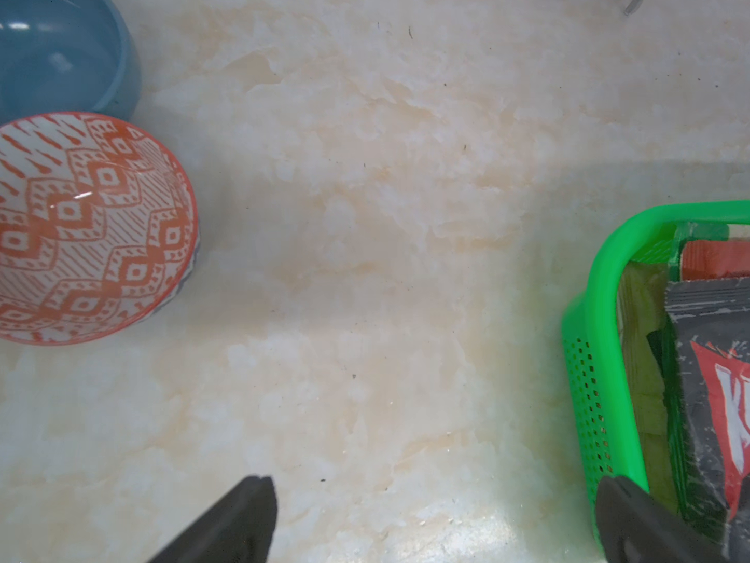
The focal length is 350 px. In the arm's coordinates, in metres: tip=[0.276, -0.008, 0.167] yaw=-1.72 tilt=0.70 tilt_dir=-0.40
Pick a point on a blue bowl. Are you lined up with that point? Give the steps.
Blue bowl: pixel (23, 50)
Going straight down, the gripper lands at: (378, 413)
Gap right in the image ≈ -0.230 m
Gap up in the image ≈ 0.212 m
Image right, in the arm's axes = (cos(yaw), sin(yaw)) = (cos(-1.72), sin(-1.72)) = (-0.149, -0.989)
Image up, in the arm's axes = (-sin(yaw), cos(yaw)) = (0.989, -0.149)
Move = gap right · image right + gap up · image up = -0.230 · (-0.149, -0.989) + 0.212 · (0.989, -0.149) = (0.244, 0.196) m
Goal = tip + move = (0.276, -0.008) + (0.244, 0.196) = (0.520, 0.188) m
Length of the move = √(0.244² + 0.196²) = 0.313 m
Lined up (within 0.02 m)? 0.313 ≥ 0.02, so no
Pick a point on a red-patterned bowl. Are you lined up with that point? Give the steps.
Red-patterned bowl: pixel (61, 228)
Going straight down, the gripper lands at: (378, 413)
Gap right in the image ≈ -0.187 m
Gap up in the image ≈ 0.102 m
Image right, in the arm's axes = (cos(yaw), sin(yaw)) = (cos(-1.72), sin(-1.72)) = (-0.149, -0.989)
Image up, in the arm's axes = (-sin(yaw), cos(yaw)) = (0.989, -0.149)
Move = gap right · image right + gap up · image up = -0.187 · (-0.149, -0.989) + 0.102 · (0.989, -0.149) = (0.129, 0.170) m
Goal = tip + move = (0.276, -0.008) + (0.129, 0.170) = (0.405, 0.162) m
Length of the move = √(0.129² + 0.170²) = 0.213 m
Lined up (within 0.02 m)? 0.213 ≥ 0.02, so no
